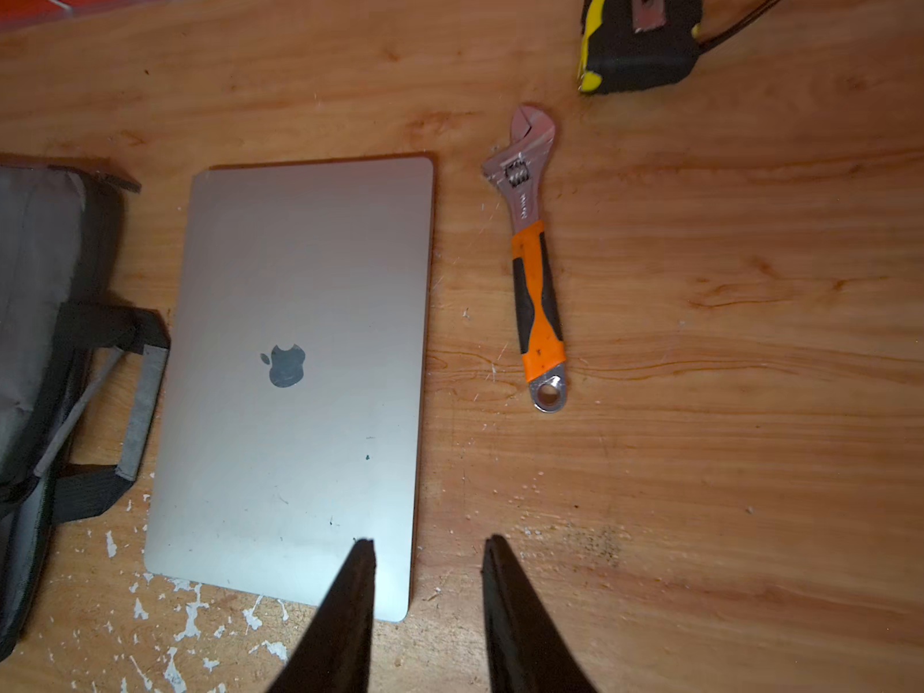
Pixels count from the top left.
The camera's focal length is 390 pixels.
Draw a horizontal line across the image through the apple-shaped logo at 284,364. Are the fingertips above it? no
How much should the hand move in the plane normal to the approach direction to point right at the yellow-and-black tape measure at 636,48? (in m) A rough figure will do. right by 0.13, up by 0.13
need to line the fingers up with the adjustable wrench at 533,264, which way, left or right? right
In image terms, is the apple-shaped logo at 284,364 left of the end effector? yes
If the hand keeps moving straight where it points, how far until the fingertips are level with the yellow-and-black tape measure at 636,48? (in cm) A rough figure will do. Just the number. 24
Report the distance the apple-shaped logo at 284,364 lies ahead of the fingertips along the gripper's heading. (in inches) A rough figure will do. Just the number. 8
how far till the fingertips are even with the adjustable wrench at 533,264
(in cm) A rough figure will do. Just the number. 19
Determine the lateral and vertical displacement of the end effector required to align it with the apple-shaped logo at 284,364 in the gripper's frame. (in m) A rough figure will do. left by 0.12, down by 0.07
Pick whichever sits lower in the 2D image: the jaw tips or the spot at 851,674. the spot at 851,674
